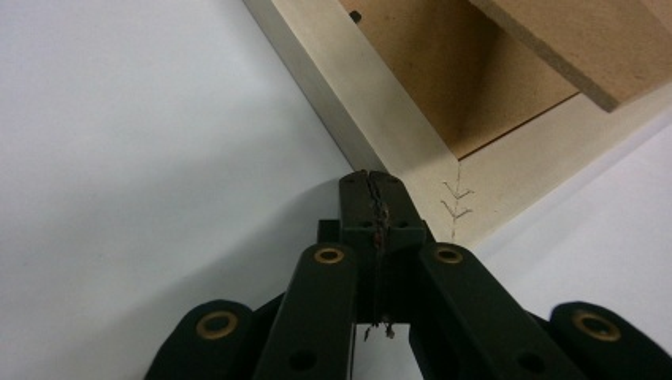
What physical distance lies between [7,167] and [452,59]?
7.55 inches

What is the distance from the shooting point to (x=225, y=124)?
14.7cm

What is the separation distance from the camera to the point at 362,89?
12.7cm

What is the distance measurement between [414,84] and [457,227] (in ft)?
0.25

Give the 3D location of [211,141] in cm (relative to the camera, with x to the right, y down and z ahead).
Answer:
(-5.2, -2.0, 14.3)

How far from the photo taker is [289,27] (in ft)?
0.43

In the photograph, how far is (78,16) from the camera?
0.15m

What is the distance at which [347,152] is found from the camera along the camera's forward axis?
14.4 cm

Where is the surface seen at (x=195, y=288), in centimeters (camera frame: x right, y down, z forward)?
(-5.1, 3.6, 12.4)

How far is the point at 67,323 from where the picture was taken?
113 millimetres

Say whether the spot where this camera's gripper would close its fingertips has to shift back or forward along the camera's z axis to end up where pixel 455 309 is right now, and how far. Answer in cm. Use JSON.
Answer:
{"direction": "back", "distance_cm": 5.6}

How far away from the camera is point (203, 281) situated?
12.5 cm

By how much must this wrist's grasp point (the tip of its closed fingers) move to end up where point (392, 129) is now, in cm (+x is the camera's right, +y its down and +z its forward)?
(1.1, -3.0, 1.2)

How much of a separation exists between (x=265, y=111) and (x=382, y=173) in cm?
6.8

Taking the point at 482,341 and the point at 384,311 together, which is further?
the point at 384,311

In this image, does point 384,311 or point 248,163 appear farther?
point 248,163

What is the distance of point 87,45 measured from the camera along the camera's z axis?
144 mm

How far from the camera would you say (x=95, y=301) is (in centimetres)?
11.6

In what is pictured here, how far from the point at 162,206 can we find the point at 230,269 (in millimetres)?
36

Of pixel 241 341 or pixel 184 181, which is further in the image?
pixel 184 181

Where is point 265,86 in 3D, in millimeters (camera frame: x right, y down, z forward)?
(-32, -47, 156)

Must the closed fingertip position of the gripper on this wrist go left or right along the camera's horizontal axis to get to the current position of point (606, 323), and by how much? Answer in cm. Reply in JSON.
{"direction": "right", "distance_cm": 3.5}

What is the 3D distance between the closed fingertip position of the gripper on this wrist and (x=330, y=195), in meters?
0.03

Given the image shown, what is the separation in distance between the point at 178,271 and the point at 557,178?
152 mm

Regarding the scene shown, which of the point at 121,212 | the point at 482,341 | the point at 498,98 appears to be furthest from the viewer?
the point at 498,98

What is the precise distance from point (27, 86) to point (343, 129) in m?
0.12

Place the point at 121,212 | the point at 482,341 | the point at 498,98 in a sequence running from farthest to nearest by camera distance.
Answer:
1. the point at 498,98
2. the point at 121,212
3. the point at 482,341
